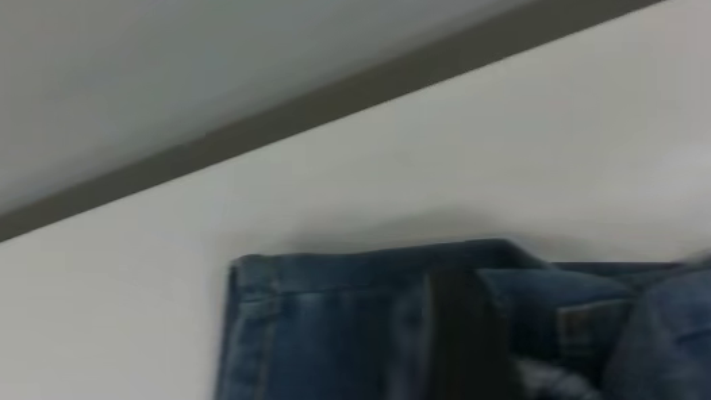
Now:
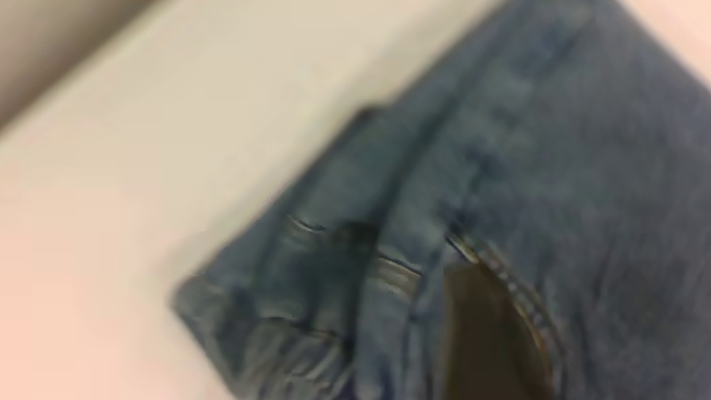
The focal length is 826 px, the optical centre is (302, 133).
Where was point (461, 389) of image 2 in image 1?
on the gripper
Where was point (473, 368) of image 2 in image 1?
on the gripper
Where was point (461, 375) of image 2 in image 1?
on the gripper
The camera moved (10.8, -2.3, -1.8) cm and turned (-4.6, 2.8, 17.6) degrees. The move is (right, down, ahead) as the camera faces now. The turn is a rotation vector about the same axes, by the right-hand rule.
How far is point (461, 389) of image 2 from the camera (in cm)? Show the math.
Same point in image 1: it moves with the camera, so can't triangulate
Depth by eye ~ 9.3 cm
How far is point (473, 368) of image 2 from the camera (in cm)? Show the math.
Same point in image 1: it moves with the camera, so can't triangulate
Depth by eye ~ 9.6 cm
